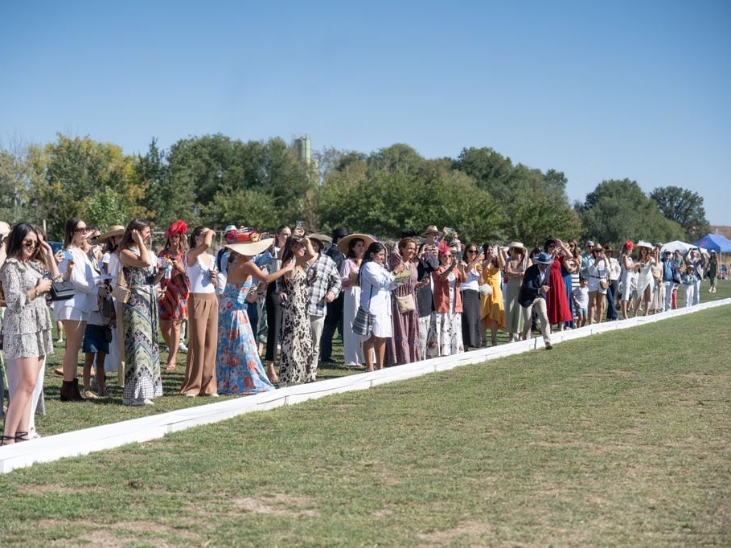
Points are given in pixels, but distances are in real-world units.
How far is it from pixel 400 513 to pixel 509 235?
62927 millimetres

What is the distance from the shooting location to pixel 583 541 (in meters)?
5.09

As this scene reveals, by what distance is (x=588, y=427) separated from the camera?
28.0 ft

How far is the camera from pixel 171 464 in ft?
23.0

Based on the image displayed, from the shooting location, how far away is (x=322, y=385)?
10.8 meters

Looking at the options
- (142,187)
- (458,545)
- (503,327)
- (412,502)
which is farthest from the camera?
(142,187)

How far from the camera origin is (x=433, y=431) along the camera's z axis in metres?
8.34

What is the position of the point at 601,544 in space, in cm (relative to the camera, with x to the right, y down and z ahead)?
(130, 149, 504)

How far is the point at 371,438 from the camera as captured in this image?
806 cm

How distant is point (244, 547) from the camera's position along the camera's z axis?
4.98m

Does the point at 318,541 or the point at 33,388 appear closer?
the point at 318,541

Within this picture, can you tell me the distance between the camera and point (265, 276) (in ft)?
35.5

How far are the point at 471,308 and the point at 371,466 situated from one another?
1017 cm

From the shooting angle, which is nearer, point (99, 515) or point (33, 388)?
point (99, 515)

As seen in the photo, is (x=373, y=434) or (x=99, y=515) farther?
(x=373, y=434)

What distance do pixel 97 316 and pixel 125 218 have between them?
47.3 meters

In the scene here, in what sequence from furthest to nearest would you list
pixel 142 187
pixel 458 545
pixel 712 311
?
pixel 142 187 > pixel 712 311 > pixel 458 545

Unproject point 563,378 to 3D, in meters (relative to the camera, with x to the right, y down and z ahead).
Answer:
(2.62, 1.39, 12.08)

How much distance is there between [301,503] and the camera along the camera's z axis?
5898 millimetres

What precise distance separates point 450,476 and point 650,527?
1622 millimetres

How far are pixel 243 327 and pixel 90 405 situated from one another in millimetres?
1961

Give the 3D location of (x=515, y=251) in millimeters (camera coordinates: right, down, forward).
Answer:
(2968, -439, 18112)

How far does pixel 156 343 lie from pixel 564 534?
6.09m
